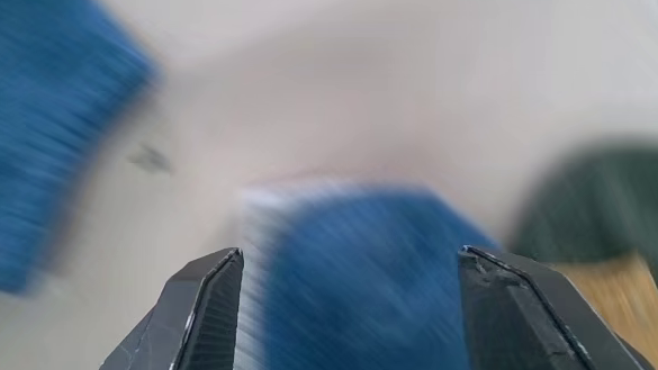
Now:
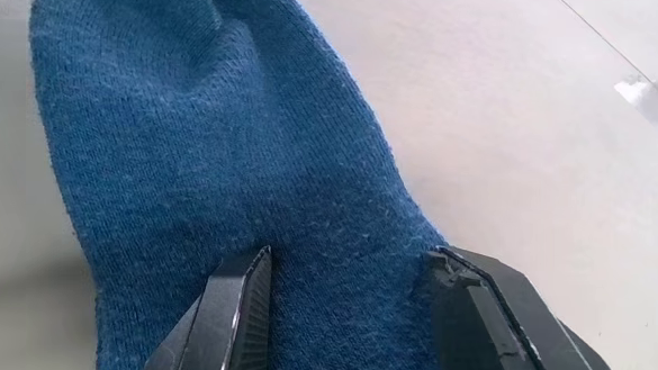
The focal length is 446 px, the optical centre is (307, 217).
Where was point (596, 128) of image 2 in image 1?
out of view
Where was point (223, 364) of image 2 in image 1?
on the gripper
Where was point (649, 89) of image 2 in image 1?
out of view
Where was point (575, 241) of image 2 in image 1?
out of view
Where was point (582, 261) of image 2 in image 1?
out of view
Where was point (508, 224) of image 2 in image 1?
out of view
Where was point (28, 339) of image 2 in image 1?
out of view
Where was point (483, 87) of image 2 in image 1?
out of view
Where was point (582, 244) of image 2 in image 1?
out of view
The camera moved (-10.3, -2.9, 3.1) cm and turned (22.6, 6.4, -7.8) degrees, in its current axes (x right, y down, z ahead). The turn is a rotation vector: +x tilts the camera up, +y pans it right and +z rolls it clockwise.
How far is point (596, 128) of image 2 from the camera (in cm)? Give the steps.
In image 1: out of view, so can't triangulate
Depth: about 18.6 cm
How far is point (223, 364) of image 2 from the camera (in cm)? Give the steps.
In image 1: it moves with the camera, so can't triangulate
Depth: about 6.2 cm
